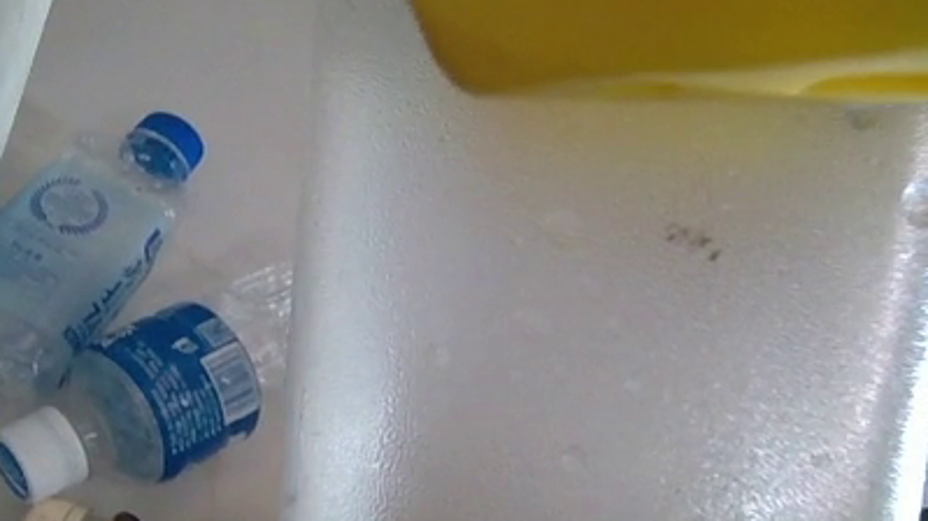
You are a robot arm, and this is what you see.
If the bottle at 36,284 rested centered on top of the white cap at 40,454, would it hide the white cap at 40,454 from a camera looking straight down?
yes
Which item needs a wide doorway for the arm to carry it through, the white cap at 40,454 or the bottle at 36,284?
the bottle
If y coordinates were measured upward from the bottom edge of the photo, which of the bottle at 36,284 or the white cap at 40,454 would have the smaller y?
the white cap
